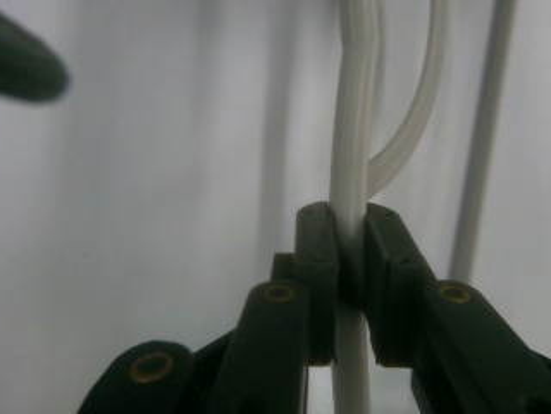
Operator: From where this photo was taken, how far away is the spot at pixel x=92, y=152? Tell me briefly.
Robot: Looking through the camera, the spot at pixel x=92, y=152 is about 0.159 meters away.
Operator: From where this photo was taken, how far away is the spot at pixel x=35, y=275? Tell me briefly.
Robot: Looking through the camera, the spot at pixel x=35, y=275 is about 0.154 meters away.
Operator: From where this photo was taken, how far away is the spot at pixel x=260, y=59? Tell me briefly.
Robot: Looking through the camera, the spot at pixel x=260, y=59 is about 0.167 meters away.
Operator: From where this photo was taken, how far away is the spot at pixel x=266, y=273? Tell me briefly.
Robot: Looking through the camera, the spot at pixel x=266, y=273 is about 0.157 meters away.
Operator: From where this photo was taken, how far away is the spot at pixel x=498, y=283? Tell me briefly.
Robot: Looking through the camera, the spot at pixel x=498, y=283 is about 0.162 meters away.
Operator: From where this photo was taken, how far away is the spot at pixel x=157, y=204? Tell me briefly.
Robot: Looking through the camera, the spot at pixel x=157, y=204 is about 0.158 meters away.
